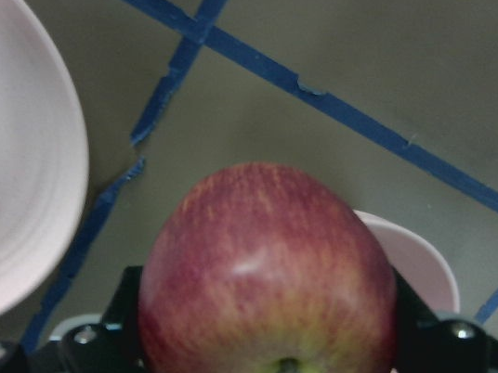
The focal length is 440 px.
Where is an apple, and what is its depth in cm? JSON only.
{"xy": [267, 302], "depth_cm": 9.9}
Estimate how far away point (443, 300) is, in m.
0.238
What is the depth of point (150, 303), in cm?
11.2
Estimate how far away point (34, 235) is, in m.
0.210
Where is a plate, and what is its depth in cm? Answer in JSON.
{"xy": [5, 145], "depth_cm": 20.6}
